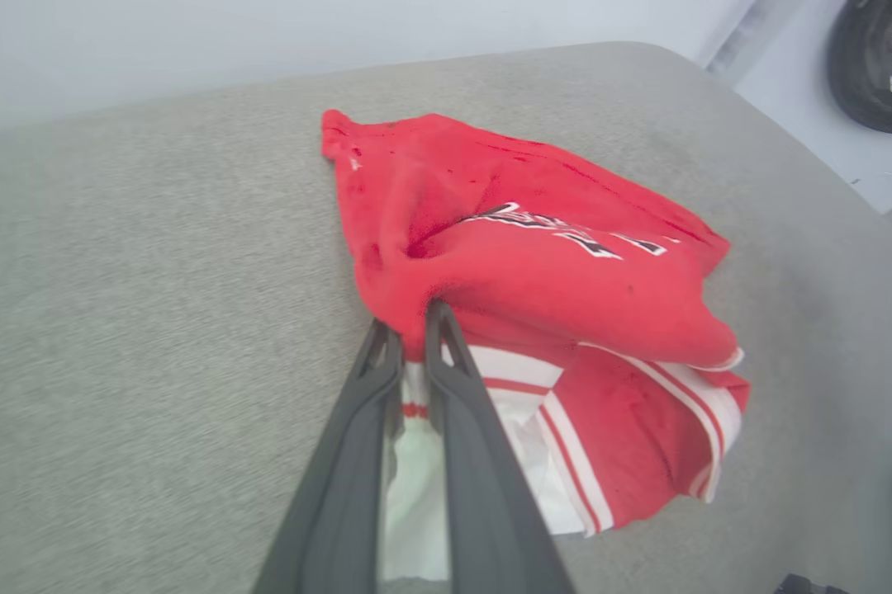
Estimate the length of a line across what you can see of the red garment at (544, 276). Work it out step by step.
Real span ~ 30.0 cm
Endpoints: (385, 123), (724, 451)
Span in pixels = sqrt((724 - 385)**2 + (451 - 123)**2) = 472 px
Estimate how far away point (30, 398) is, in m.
0.181
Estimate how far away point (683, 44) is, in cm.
87.2
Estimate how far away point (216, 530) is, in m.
0.170
